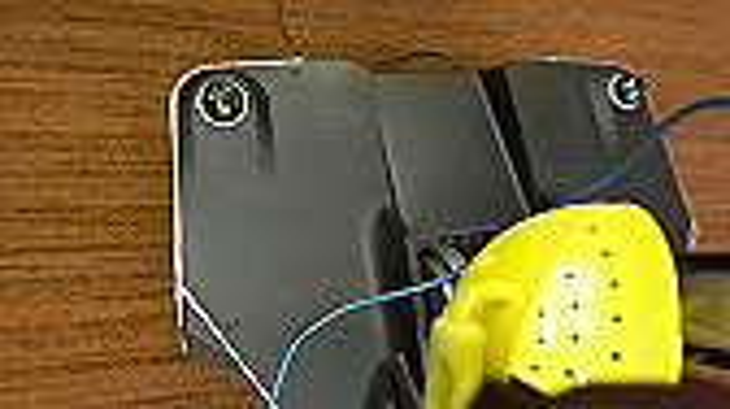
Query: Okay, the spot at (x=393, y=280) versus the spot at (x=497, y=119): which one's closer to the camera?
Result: Going with the spot at (x=393, y=280).
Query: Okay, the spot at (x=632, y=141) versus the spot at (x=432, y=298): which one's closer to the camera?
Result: Going with the spot at (x=432, y=298).
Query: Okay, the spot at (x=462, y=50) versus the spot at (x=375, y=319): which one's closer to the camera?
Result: Going with the spot at (x=375, y=319).
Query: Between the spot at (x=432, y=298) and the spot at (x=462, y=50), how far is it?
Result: Somewhere around 0.487 m.
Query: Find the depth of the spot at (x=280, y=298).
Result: About 0.388 m.
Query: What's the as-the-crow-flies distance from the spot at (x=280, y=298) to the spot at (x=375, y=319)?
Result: ~0.098 m
